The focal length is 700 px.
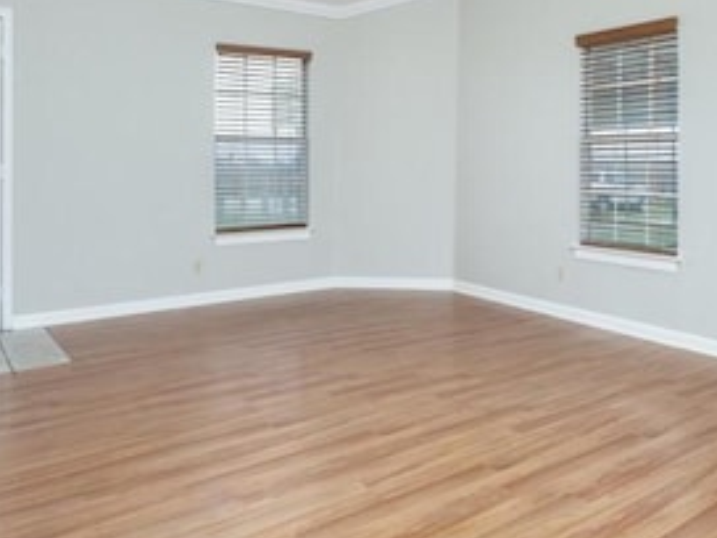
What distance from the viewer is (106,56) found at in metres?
5.76

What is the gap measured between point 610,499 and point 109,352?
3.45 meters

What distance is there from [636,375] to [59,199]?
14.4 feet

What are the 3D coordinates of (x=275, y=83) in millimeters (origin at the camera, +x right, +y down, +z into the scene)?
(-737, -1781, 6630)

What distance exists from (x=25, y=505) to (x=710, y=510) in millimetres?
2476

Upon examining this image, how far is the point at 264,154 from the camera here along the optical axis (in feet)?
22.0

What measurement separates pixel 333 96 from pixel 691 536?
539 cm

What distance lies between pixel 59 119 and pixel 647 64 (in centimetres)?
438

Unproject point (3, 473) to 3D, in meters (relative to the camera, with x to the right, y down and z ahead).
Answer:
(-1.36, 0.76, 3.23)

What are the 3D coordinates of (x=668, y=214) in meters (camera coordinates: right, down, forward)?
(2.11, -0.37, 4.48)

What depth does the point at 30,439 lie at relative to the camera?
3591mm

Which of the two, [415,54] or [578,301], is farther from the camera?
[415,54]

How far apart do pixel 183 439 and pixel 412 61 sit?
4263 millimetres

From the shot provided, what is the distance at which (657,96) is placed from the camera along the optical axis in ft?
14.5

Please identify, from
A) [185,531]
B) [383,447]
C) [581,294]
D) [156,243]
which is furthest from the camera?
[156,243]

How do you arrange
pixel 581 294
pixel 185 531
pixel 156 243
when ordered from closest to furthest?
1. pixel 185 531
2. pixel 581 294
3. pixel 156 243

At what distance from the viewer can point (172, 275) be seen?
20.6 feet

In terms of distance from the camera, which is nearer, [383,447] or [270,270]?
[383,447]

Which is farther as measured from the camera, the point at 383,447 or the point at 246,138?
the point at 246,138

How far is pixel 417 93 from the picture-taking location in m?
6.53

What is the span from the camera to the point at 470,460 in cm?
305

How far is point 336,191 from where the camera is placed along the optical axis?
7.04 meters

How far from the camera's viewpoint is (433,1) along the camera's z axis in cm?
634
